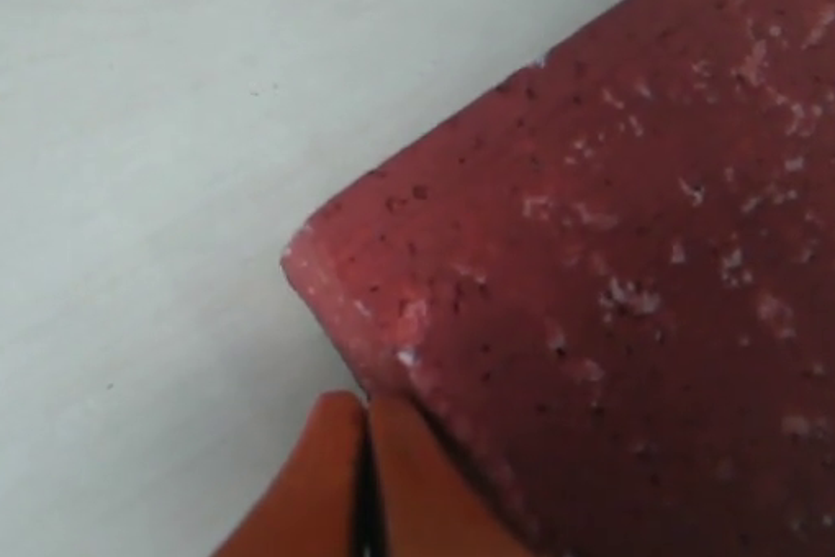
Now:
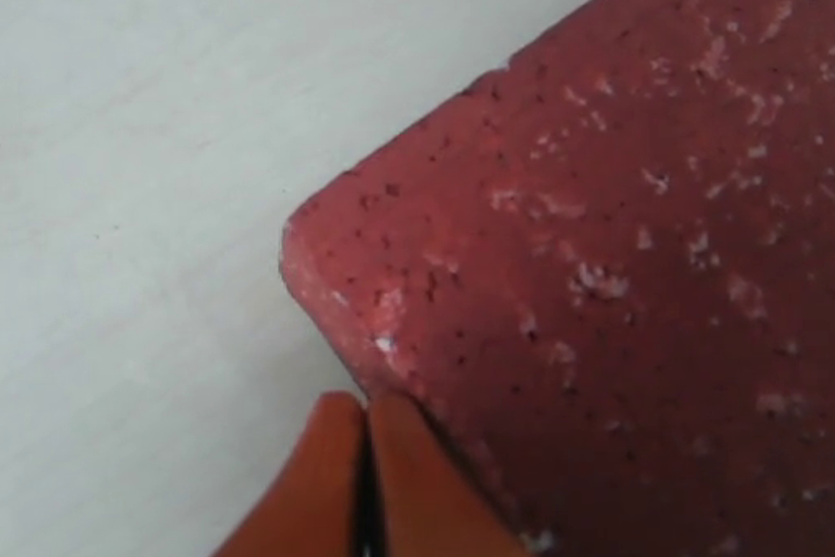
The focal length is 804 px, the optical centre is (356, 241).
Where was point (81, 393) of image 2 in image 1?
[247, 225]
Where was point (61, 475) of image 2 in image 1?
[229, 301]
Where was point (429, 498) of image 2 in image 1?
on the gripper
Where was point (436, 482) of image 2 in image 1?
on the gripper
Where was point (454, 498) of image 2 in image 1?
on the gripper
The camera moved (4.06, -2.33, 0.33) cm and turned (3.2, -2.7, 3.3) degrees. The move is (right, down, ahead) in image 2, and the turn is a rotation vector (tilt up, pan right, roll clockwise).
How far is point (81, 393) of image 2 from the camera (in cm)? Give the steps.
Match in image 1: (247, 225)
Lens distortion: small
With the camera's turn undone = (247, 225) rotated by (-3.2, 2.7, -3.3) degrees = (286, 275)
Shift in x = 286 − 81 = 205 px
Pixels from centre = 286 − 356 = -70 px
Depth = (focal length × move right − pixels from centre × move ahead) / shift = (804 × 4.06 − (-70) × 0.33) / 205 = (3264.24 − (-23.1)) / 205 = 3287.34 / 205 = 16.0 cm
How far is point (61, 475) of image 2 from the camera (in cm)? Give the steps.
Match in image 1: (229, 301)
Lens distortion: small
With the camera's turn undone = (229, 301) rotated by (-3.2, 2.7, -3.3) degrees = (272, 352)
Shift in x = 272 − 61 = 211 px
Pixels from centre = 272 − 356 = -84 px
Depth = (focal length × move right − pixels from centre × move ahead) / shift = (804 × 4.06 − (-84) × 0.33) / 211 = (3264.24 − (-27.72)) / 211 = 3291.96 / 211 = 15.6 cm
